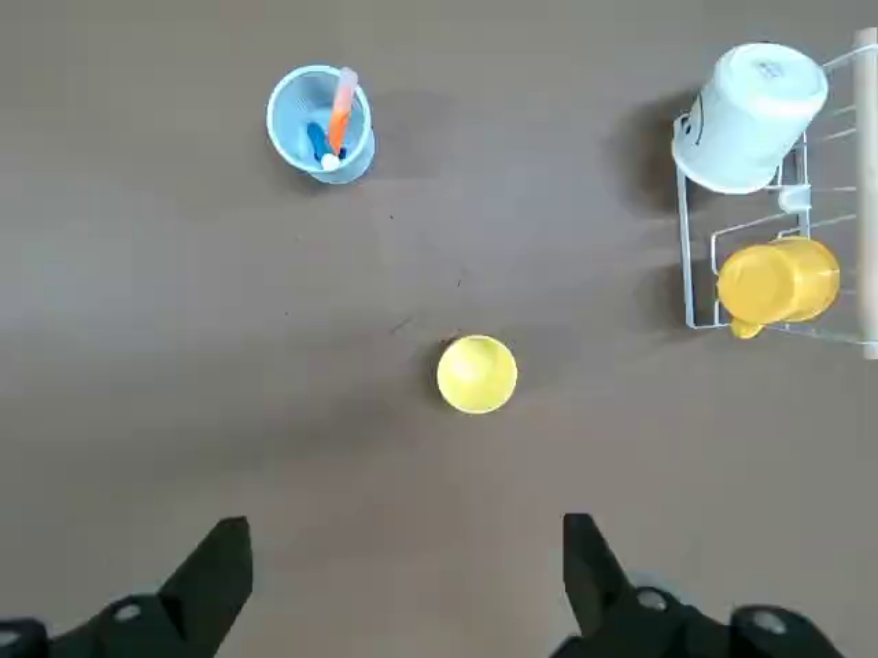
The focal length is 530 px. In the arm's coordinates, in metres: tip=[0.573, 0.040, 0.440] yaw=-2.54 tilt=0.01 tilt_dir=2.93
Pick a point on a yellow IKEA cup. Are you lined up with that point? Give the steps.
Yellow IKEA cup: pixel (785, 280)
Going straight down, the gripper lands at: (432, 333)
Offset right in the image: about 0.283 m
Offset up in the image: about 0.061 m
Image right, in the arm's axes = (cos(yaw), sin(yaw)) = (cos(-2.54), sin(-2.54)) = (-0.824, -0.566)
Image up, in the arm's axes = (-sin(yaw), cos(yaw)) = (0.566, -0.824)
Move = offset right * image right + offset up * image up = 0.283 * (-0.824, -0.566) + 0.061 * (0.566, -0.824) = (-0.199, -0.210) m
New position = tip + move = (0.573, 0.040) + (-0.199, -0.210) = (0.374, -0.170) m
Length of the move = sqrt((-0.199)^2 + (-0.210)^2) = 0.289 m
Lined up (within 0.02 m)? 0.289 >= 0.02, so no
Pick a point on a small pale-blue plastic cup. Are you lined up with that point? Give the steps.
Small pale-blue plastic cup: pixel (299, 102)
Going straight down, the gripper lands at: (432, 333)
Offset right in the image: about -0.120 m
Offset up in the image: about 0.225 m
Image right, in the arm's axes = (cos(yaw), sin(yaw)) = (cos(-2.54), sin(-2.54)) = (-0.824, -0.566)
Image up, in the arm's axes = (-sin(yaw), cos(yaw)) = (0.566, -0.824)
Move = offset right * image right + offset up * image up = -0.120 * (-0.824, -0.566) + 0.225 * (0.566, -0.824) = (0.226, -0.117) m
New position = tip + move = (0.573, 0.040) + (0.226, -0.117) = (0.799, -0.077) m
Length of the move = sqrt(0.226^2 + (-0.117)^2) = 0.254 m
Lined up (within 0.02 m)? 0.254 >= 0.02, so no
